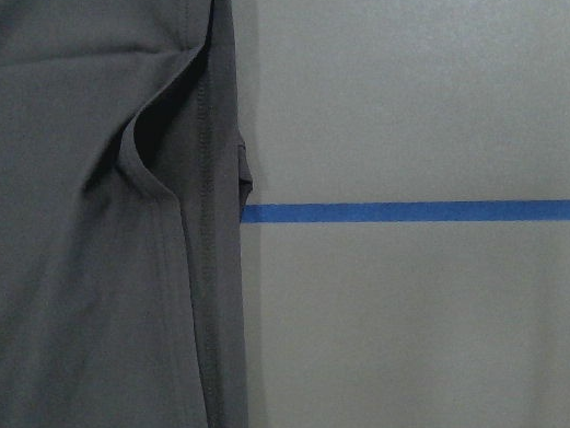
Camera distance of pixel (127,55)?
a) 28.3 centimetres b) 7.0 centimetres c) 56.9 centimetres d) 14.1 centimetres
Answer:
a
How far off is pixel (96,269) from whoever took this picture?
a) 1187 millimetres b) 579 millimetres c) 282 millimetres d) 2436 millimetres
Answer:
c
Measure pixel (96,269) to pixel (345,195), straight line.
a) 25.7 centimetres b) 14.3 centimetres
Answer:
b
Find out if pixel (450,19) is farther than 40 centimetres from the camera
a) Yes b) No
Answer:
b
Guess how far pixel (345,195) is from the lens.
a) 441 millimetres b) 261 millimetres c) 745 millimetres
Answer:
b
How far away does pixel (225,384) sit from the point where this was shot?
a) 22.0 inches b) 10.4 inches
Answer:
b
